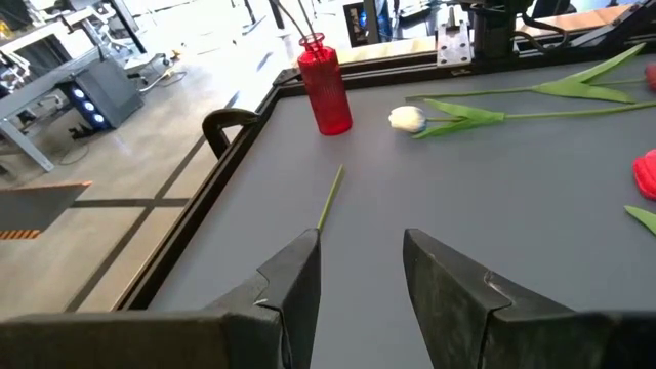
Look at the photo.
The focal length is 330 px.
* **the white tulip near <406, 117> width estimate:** 4.5 centimeters
